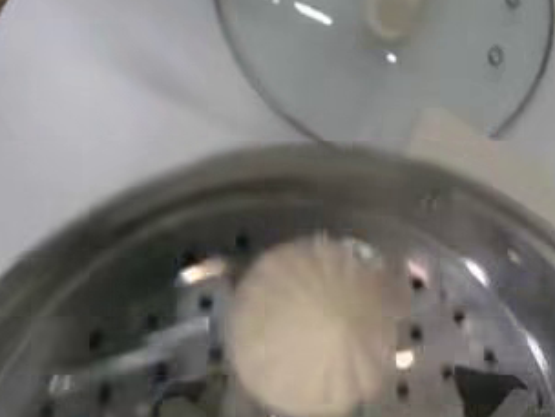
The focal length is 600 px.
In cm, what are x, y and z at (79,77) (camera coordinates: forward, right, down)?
(42.1, -13.1, -8.6)

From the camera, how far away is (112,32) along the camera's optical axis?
1.410 ft

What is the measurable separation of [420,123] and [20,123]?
0.28m

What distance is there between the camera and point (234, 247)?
28.3 centimetres

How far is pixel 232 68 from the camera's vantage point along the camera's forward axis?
1.451ft

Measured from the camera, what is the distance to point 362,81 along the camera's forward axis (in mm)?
464

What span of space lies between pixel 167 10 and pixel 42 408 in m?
0.28

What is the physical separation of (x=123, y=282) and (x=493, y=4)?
15.11 inches

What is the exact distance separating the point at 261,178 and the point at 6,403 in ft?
0.45

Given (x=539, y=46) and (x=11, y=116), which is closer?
(x=11, y=116)

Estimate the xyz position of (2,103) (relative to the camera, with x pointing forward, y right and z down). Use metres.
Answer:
(0.409, -0.176, -0.067)

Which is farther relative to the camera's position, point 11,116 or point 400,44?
point 400,44

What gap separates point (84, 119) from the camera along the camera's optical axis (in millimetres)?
418

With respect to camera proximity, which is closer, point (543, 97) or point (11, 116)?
point (11, 116)

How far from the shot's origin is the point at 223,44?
0.44 m

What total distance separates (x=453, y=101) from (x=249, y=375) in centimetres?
30.5

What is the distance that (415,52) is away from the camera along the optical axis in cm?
47.4

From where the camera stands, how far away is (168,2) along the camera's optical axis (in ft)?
1.45

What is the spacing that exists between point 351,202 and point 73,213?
0.21 meters

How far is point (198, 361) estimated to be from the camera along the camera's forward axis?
11.01 inches

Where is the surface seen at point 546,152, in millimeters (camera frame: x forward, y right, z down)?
(479, 221, -46)
